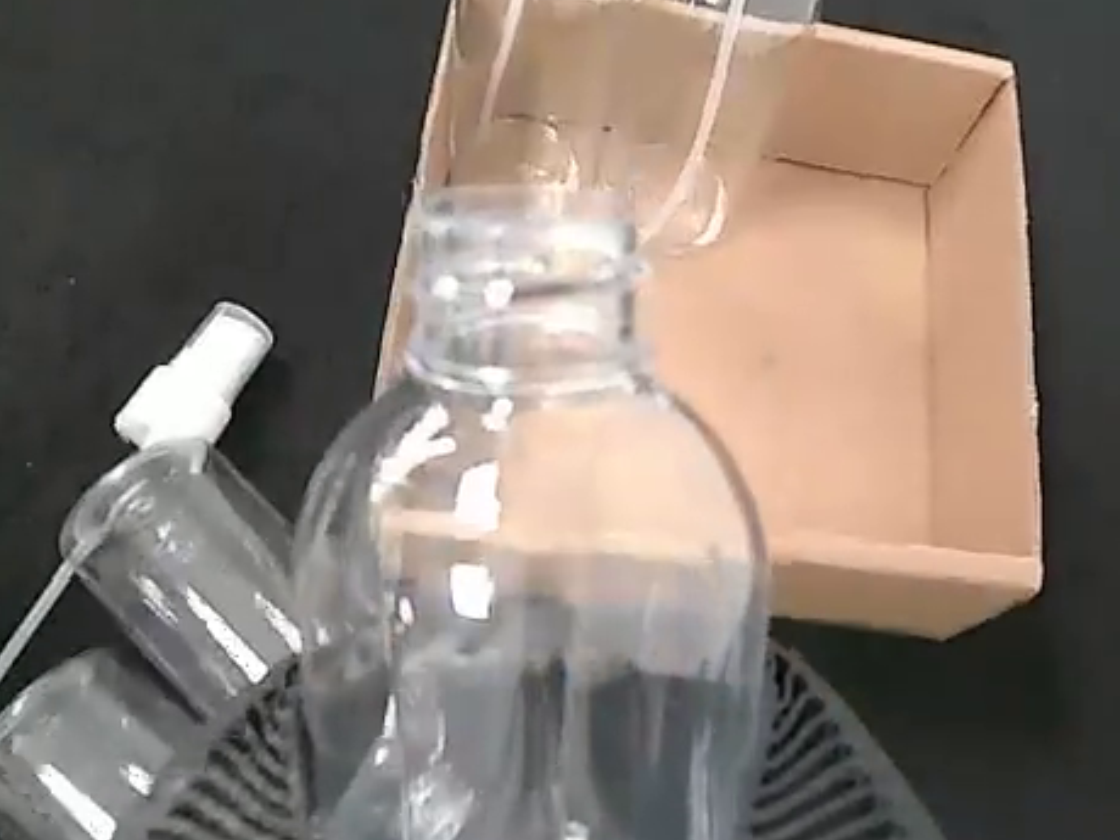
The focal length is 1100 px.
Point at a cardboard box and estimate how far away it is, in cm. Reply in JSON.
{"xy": [848, 337], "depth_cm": 32.6}
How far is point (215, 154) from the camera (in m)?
0.30
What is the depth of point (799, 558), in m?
0.25
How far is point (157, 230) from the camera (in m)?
0.30
